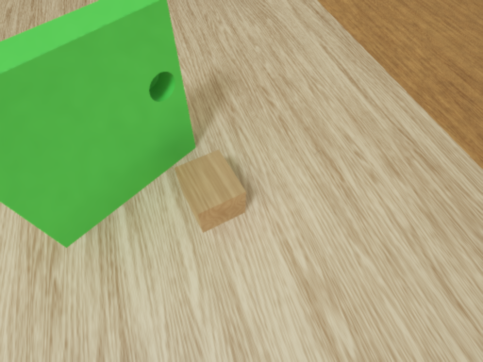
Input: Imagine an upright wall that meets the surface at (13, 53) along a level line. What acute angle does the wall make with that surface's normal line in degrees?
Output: 0 degrees
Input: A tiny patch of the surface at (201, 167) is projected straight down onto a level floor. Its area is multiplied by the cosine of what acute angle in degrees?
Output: 0 degrees
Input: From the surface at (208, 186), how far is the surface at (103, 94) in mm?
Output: 105 mm
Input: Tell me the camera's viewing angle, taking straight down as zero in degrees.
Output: 33 degrees
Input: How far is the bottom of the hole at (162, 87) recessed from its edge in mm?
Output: 21 mm
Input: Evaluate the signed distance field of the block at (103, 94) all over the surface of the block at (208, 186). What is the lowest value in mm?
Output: 29 mm
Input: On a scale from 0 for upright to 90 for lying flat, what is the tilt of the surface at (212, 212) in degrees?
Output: 1 degree
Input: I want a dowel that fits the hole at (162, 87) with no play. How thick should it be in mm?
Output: 26 mm
